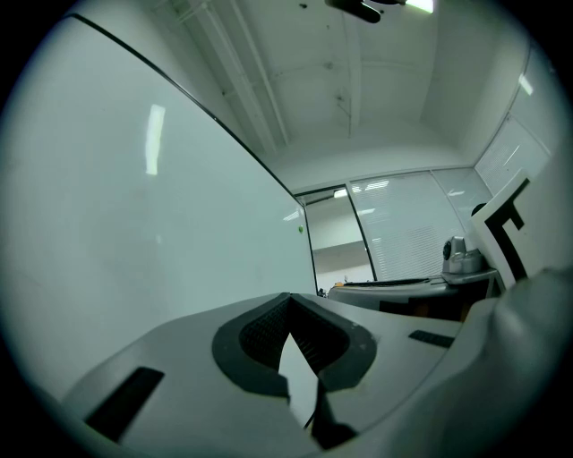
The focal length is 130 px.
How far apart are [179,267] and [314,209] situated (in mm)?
3281

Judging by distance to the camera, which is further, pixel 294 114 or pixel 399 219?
pixel 294 114

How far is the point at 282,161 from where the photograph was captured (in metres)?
1.912

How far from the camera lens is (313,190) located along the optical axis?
1580 mm

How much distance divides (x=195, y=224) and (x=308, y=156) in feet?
6.560

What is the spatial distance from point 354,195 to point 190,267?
1.597 metres

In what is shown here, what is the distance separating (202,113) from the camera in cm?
23.7

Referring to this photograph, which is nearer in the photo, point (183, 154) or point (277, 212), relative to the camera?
point (183, 154)

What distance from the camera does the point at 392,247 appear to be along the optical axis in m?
1.122

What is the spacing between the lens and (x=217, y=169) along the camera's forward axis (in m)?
0.254

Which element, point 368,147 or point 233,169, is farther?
point 368,147

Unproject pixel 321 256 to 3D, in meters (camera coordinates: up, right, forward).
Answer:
(-0.629, 0.768, 2.942)

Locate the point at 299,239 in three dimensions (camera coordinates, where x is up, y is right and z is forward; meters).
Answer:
(-0.044, 0.048, 0.543)

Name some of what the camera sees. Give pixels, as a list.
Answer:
- whiteboard (134, 224)

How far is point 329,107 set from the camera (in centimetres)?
163.4

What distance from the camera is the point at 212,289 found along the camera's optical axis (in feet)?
0.588

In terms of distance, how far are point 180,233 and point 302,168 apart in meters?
1.838

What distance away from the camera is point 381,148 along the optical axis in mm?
1560
